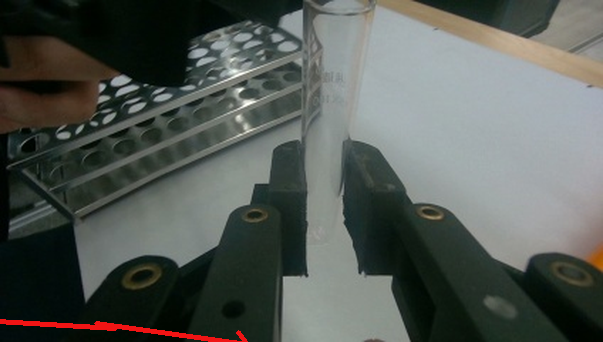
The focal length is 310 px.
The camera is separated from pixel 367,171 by 3in.
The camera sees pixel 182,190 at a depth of 11in.
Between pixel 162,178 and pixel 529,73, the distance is 16in.
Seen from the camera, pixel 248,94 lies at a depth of 11in.
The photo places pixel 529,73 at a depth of 14in.
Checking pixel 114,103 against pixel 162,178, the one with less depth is pixel 114,103.
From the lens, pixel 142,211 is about 10in away.
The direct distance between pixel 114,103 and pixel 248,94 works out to 4in.
